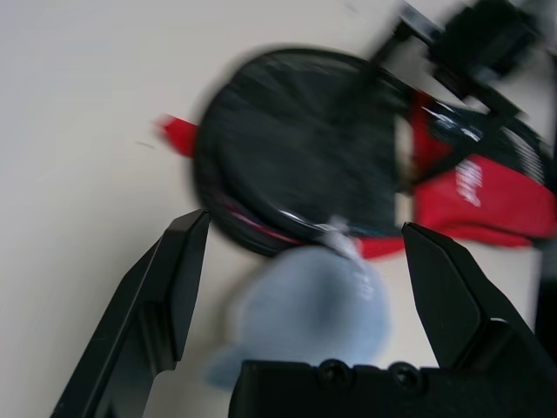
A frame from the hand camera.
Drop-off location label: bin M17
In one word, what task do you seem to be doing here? Grasping
What's the distance to the spot @ <305, 166> from the camera position? No need to be exact. 251 mm
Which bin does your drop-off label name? The label names bin M17.
In the actual world, the spot @ <305, 166> is how far from the spot at <360, 191>? No need to be exact. 44 mm
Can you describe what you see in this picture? A blurry view shows your black gripper jaws over a pale surface holding a soft pale item, a round black item with red parts, and a red and black item with white lettering, with a black mechanical device at the upper right.
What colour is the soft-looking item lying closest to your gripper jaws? Light blue
I'd like to know the distance between the spot at <205, 389> and the spot at <372, 177>. No need to be exact. 182 mm
